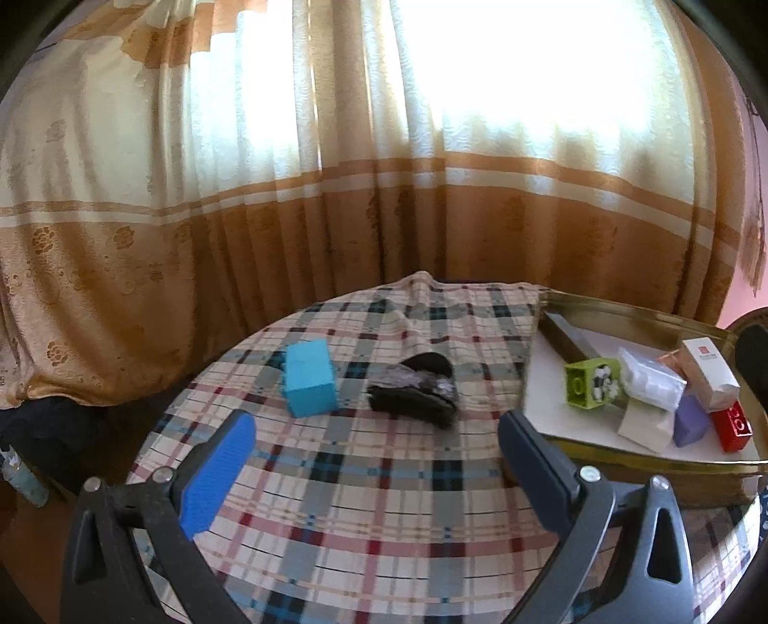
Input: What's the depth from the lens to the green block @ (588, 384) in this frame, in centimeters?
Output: 16.9 cm
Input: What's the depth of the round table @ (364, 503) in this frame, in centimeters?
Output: 16.0 cm
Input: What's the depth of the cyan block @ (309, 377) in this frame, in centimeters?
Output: 22.5 cm
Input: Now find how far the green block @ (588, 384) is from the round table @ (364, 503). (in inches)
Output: 6.9 in
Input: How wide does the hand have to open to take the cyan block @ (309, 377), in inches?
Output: 1.7 in
